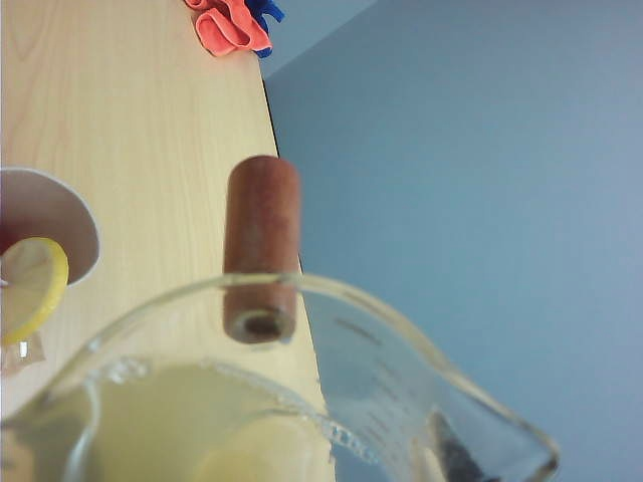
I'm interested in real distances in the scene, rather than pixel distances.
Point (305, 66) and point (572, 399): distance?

1.91 m.

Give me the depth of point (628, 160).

1.42 m.

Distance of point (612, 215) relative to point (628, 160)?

0.18 m.

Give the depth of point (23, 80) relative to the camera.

0.39 m.

